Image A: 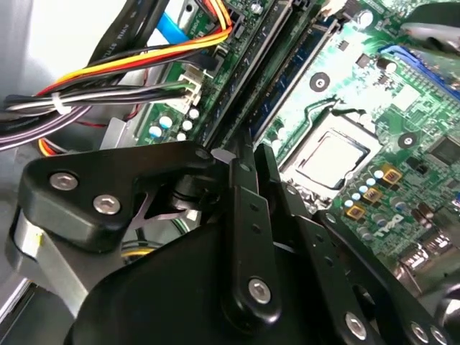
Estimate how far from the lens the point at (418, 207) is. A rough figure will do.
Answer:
about 0.22 m
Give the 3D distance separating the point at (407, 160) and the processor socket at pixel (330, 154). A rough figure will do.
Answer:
about 0.06 m
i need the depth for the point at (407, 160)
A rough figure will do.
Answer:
about 0.20 m
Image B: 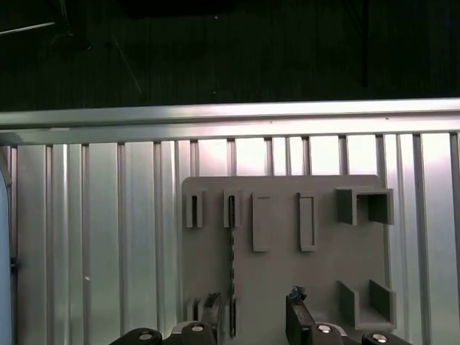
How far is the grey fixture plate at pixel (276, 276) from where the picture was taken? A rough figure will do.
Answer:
about 0.30 m
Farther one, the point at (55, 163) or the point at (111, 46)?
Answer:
the point at (111, 46)
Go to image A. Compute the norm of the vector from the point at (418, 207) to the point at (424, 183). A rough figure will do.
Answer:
about 0.02 m
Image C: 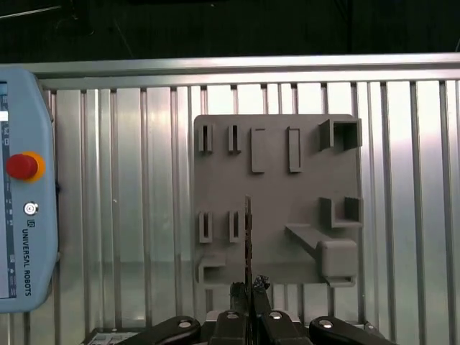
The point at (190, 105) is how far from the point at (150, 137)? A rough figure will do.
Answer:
about 0.07 m
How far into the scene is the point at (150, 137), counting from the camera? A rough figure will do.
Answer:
about 0.37 m
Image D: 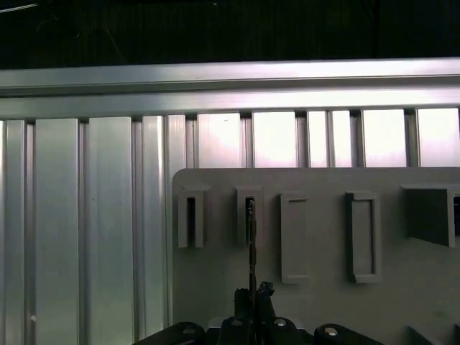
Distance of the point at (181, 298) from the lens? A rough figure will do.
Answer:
about 0.20 m
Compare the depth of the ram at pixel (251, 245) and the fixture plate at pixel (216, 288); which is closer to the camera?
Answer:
the ram
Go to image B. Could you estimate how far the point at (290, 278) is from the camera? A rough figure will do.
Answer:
about 0.30 m
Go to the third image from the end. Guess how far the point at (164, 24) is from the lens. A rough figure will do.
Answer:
about 1.15 m
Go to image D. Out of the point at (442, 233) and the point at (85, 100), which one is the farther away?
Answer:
the point at (85, 100)
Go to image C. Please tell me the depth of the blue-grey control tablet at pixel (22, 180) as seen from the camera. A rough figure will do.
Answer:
about 0.33 m
